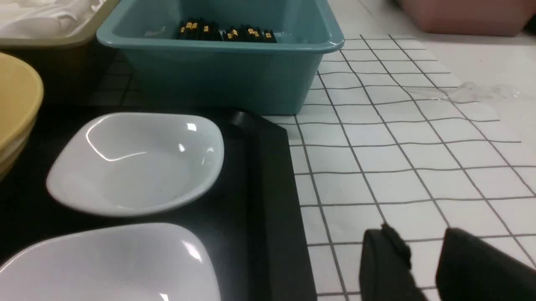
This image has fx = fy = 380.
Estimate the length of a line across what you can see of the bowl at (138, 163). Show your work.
Real size ≈ 13.0 cm
Edges: (53, 164), (222, 164)
Apparent size = 222 − 53 = 169 px
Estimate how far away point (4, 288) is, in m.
0.209
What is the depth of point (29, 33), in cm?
35.7
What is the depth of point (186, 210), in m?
0.293
